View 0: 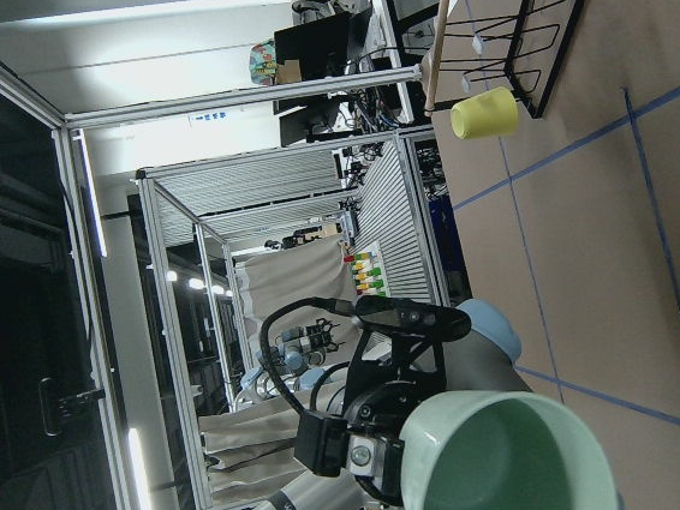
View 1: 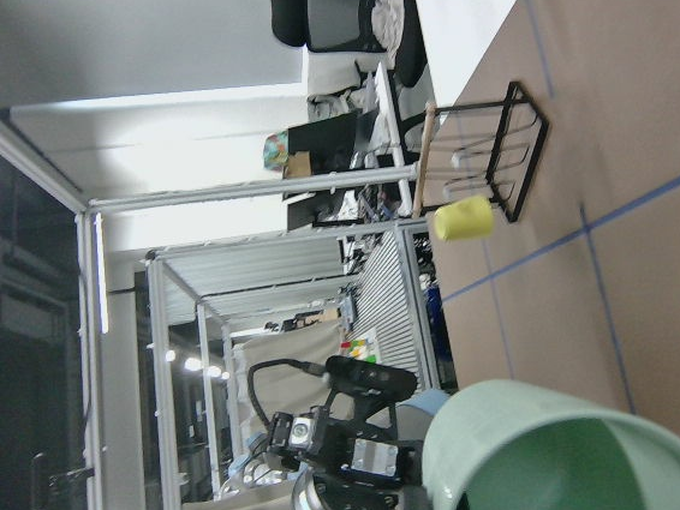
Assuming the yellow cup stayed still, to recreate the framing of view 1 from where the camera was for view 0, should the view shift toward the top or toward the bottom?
toward the top
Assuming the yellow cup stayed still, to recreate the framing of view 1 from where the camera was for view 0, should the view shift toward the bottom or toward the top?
toward the top
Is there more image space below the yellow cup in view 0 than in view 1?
yes
